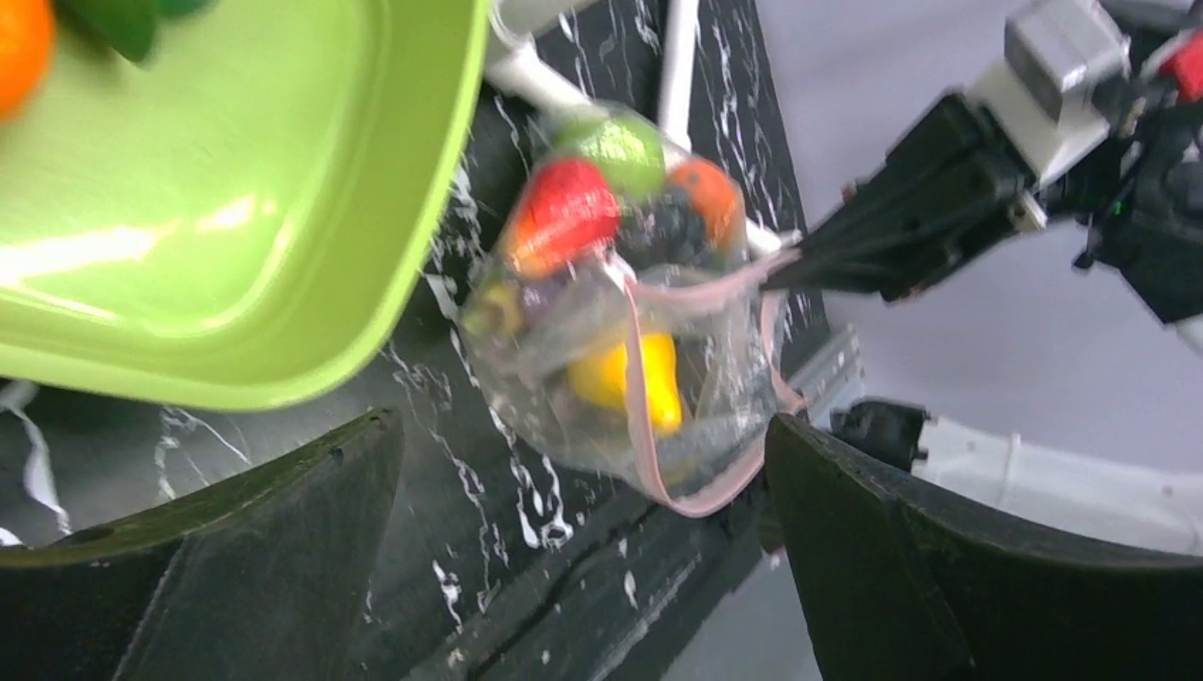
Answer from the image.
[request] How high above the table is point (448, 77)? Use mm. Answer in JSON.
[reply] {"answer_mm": 70}
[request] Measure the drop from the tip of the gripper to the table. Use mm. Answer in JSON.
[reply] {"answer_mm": 199}
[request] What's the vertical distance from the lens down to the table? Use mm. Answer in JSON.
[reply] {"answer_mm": 304}
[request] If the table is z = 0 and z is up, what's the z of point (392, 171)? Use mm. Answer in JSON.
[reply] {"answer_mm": 47}
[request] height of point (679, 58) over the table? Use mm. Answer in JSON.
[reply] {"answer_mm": 24}
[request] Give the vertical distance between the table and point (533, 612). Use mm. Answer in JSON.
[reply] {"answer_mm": 0}
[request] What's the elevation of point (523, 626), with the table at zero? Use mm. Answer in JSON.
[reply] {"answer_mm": 0}
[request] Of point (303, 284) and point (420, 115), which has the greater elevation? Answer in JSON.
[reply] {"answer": "point (420, 115)"}
